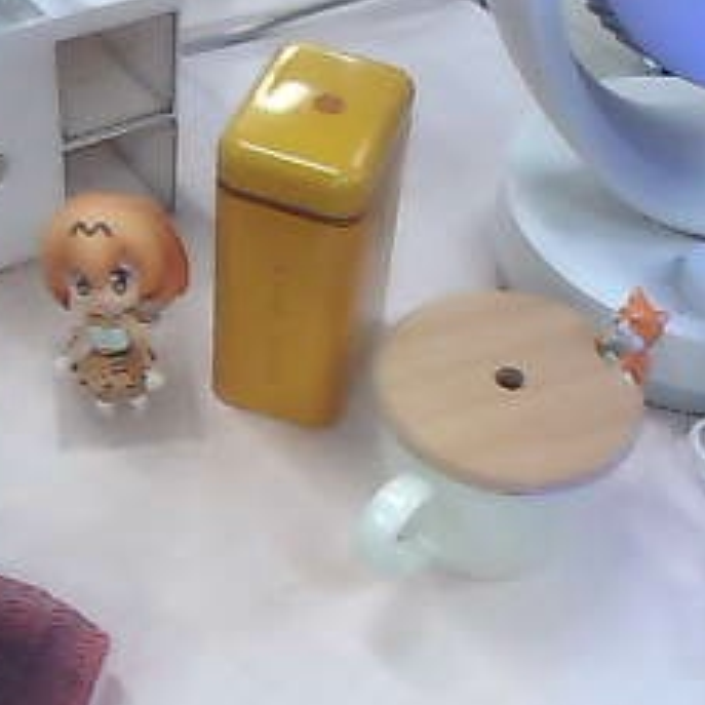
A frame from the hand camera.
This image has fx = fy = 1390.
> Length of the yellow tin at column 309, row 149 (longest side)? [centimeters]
15.2 centimeters.
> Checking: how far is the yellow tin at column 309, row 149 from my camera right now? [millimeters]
524 millimeters.
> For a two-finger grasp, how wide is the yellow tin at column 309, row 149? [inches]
2.8 inches.
